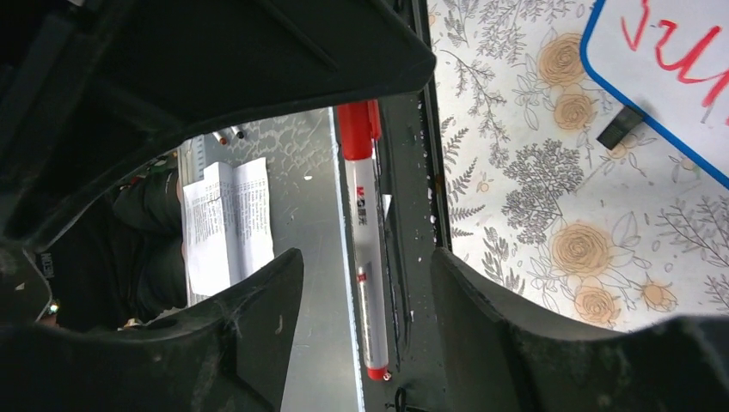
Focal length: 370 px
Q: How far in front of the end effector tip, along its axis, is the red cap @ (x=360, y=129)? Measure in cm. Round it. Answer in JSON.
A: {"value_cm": 2}
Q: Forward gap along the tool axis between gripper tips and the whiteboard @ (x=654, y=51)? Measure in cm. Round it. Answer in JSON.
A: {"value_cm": 12}
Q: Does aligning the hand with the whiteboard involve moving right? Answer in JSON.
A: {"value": true}
